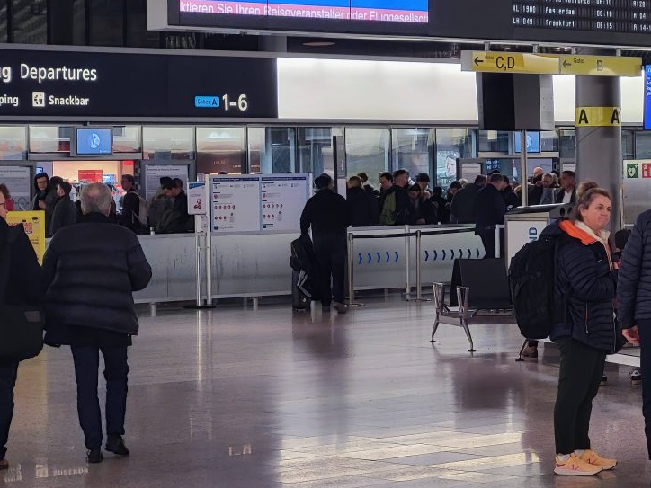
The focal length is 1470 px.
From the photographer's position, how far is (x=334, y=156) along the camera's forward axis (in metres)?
22.3

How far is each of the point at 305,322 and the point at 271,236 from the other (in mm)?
3457

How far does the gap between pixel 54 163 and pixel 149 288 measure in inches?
228

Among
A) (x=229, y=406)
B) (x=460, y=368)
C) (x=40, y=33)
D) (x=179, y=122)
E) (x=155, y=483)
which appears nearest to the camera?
(x=155, y=483)

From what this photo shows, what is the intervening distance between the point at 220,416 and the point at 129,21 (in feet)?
73.7

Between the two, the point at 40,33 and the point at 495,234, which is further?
the point at 40,33

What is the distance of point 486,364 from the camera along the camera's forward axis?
13.8 m

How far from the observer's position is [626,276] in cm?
774

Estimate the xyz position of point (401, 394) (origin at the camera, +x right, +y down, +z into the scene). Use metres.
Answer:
(0.61, 1.20, 11.84)

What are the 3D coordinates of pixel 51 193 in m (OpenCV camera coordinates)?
(-4.27, -0.79, 23.17)

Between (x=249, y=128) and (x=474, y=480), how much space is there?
64.9 feet

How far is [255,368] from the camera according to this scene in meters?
13.8

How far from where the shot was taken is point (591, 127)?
51.3 feet

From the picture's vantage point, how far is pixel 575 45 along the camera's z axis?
12.9m

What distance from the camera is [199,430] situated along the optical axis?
10238mm

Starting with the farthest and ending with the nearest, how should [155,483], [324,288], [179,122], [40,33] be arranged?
1. [40,33]
2. [179,122]
3. [324,288]
4. [155,483]

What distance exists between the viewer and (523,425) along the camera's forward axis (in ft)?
33.1

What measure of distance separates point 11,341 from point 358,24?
4.37 metres

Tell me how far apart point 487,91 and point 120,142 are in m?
13.3

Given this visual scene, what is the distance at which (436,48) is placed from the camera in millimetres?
28929

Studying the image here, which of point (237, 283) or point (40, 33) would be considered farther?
point (40, 33)

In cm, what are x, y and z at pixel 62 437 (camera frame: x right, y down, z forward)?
(-178, 131, 1012)

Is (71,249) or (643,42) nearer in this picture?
(71,249)
